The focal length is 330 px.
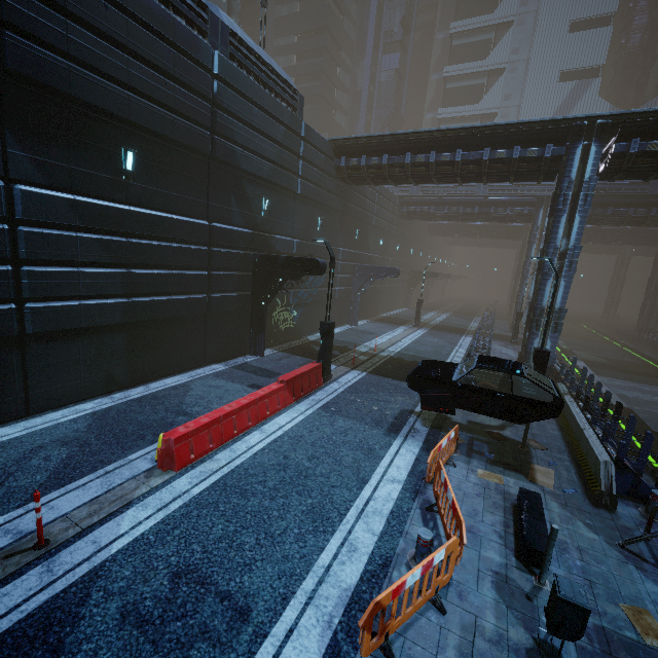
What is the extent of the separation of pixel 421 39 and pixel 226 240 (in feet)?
258

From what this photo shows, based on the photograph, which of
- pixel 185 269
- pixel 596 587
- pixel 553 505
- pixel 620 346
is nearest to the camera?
pixel 596 587

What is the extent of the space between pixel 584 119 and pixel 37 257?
21188 mm

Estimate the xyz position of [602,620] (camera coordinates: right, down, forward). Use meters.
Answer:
(4.06, 4.32, 4.88)

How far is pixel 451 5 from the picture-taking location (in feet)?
174

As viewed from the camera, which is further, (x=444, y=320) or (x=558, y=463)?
(x=444, y=320)

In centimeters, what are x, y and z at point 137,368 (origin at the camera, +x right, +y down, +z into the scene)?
(-664, 137, 1140)

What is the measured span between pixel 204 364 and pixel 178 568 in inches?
393

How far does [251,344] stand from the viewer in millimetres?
16047

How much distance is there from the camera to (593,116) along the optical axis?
14344 mm

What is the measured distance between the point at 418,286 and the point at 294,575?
46.8 meters

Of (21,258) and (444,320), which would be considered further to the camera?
(444,320)

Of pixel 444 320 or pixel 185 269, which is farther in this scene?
pixel 444 320

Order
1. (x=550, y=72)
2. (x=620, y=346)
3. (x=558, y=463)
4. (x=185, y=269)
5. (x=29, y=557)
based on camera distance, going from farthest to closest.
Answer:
(x=550, y=72) → (x=620, y=346) → (x=185, y=269) → (x=558, y=463) → (x=29, y=557)

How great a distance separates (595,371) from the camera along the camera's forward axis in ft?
78.2

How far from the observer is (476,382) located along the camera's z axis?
10.8 m

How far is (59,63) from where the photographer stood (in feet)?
26.2

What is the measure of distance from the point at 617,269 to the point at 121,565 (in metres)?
66.8

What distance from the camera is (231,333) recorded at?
1530cm

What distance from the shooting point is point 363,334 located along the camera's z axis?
77.8 feet

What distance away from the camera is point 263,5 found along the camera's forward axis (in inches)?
682

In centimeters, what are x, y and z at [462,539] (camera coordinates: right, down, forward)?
(208, 328, 513)

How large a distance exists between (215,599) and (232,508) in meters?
1.76
